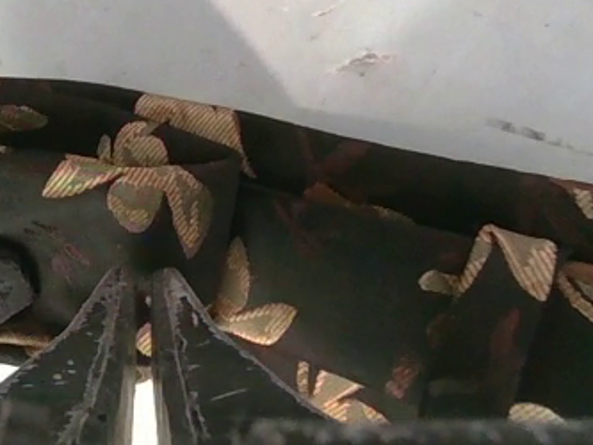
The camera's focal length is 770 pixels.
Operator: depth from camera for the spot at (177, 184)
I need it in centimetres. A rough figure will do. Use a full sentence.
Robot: The distance from the camera to the spot at (177, 184) is 13 centimeters.
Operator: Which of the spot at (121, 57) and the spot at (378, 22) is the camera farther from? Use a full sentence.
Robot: Of the spot at (121, 57) and the spot at (378, 22), the more remote from the camera is the spot at (121, 57).
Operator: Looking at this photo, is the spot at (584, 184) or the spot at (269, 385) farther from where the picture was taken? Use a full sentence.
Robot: Of the spot at (584, 184) and the spot at (269, 385), the one farther from the camera is the spot at (584, 184).
